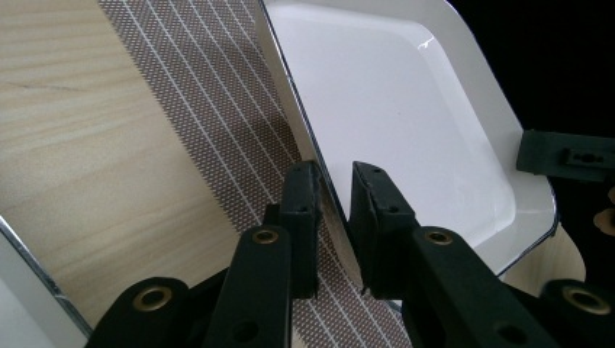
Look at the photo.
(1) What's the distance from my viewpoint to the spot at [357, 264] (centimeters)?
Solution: ~8.9 cm
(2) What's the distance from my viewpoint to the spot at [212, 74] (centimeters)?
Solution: ~17.7 cm
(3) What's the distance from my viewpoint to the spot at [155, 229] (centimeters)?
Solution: ~12.7 cm
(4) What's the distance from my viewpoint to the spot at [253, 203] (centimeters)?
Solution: ~15.5 cm
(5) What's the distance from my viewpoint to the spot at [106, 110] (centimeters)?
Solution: ~13.8 cm
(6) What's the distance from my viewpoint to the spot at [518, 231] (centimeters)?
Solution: ~17.9 cm
